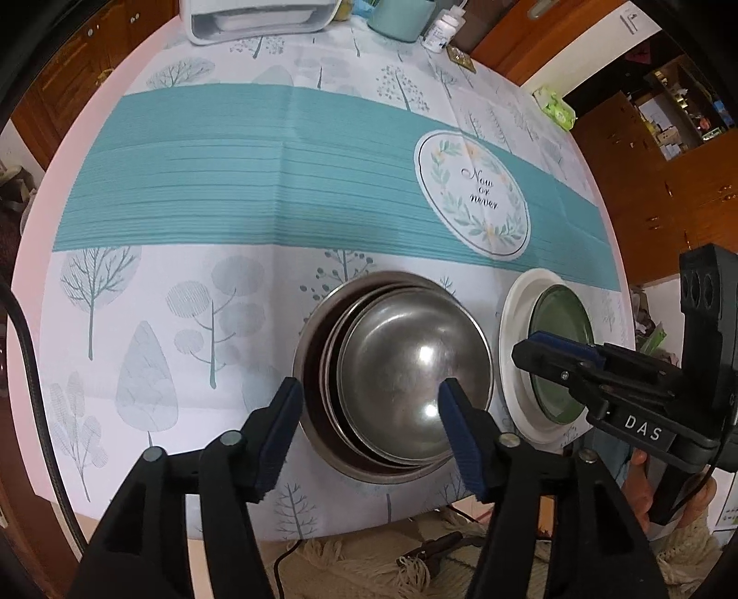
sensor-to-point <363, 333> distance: 16.1 cm.
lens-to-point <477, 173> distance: 33.7 cm.
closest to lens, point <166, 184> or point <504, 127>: Point <166, 184>.
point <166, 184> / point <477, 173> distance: 37.5 cm.
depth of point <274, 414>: 9.0 cm.
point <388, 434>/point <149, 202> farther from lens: Point <149, 202>.
